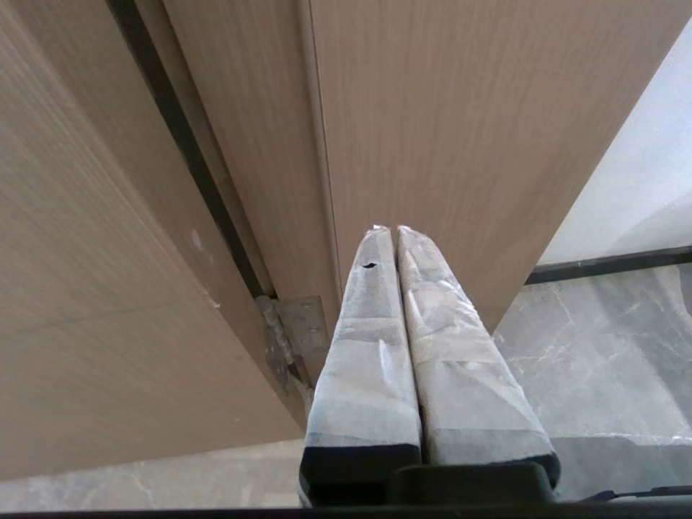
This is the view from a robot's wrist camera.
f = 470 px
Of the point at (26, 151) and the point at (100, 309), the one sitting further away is the point at (100, 309).
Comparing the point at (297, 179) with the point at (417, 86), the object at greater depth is the point at (297, 179).
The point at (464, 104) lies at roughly 253 millimetres from the camera.
